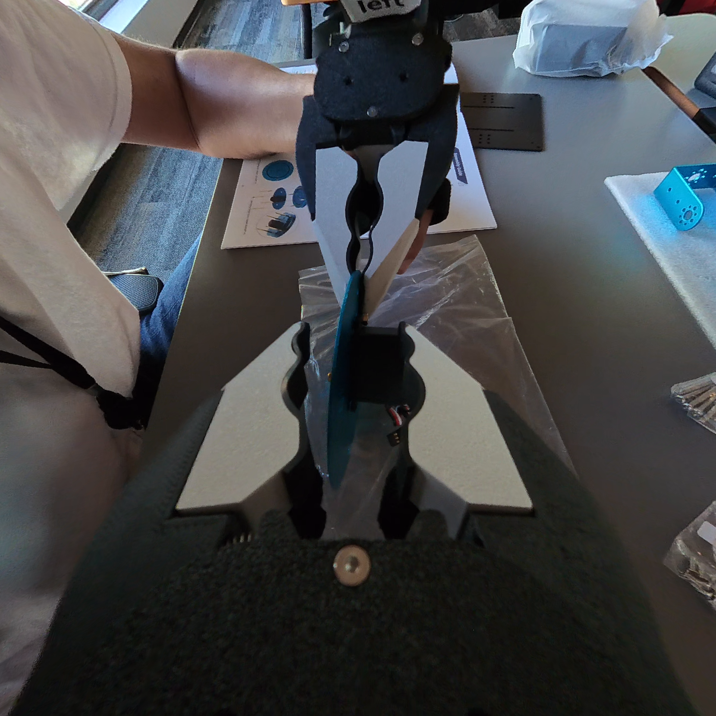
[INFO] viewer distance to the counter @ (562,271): 27 cm
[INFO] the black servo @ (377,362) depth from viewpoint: 16 cm
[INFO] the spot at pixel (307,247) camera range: 31 cm
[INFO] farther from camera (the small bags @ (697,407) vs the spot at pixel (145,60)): the spot at pixel (145,60)
